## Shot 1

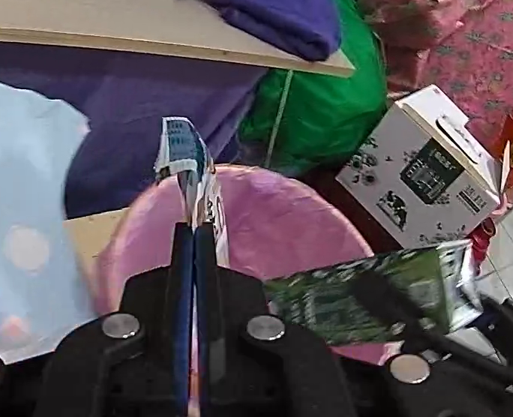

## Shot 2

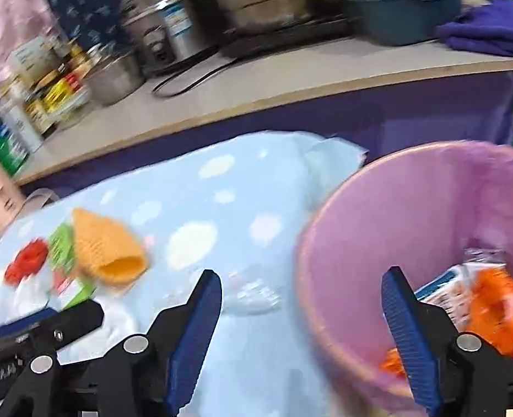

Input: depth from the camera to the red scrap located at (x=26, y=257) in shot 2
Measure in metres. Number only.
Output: 0.427
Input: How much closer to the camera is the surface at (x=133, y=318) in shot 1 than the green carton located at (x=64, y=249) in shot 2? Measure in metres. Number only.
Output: 0.312
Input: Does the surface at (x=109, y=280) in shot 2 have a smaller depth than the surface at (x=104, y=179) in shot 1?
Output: Yes.
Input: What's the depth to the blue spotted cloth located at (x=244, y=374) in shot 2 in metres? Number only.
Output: 0.239
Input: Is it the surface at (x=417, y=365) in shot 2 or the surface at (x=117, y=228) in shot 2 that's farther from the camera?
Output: surface at (x=117, y=228) in shot 2
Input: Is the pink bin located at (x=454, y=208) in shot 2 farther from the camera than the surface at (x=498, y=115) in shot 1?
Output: No.
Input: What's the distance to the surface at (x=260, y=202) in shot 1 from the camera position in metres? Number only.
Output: 0.452
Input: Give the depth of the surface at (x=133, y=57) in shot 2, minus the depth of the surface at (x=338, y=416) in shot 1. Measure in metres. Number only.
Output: 0.784
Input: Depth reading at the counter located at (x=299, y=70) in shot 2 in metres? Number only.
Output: 0.534
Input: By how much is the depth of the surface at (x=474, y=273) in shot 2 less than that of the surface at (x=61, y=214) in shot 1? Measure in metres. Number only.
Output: 0.056
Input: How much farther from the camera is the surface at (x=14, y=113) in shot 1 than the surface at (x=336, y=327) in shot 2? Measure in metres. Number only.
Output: 0.141
